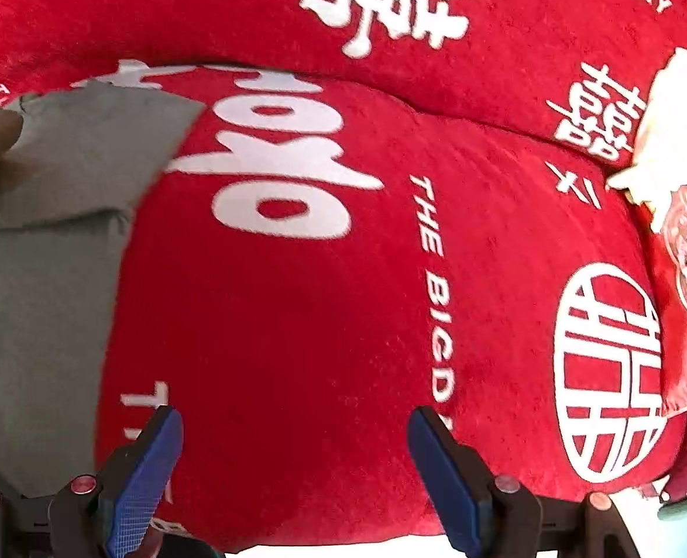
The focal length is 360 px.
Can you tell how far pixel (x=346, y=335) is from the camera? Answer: 0.300 m
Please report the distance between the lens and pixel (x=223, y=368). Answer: 0.262 m
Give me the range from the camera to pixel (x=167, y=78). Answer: 0.369 m
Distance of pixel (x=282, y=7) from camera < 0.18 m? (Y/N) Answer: N
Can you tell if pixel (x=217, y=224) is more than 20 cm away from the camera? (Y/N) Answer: Y
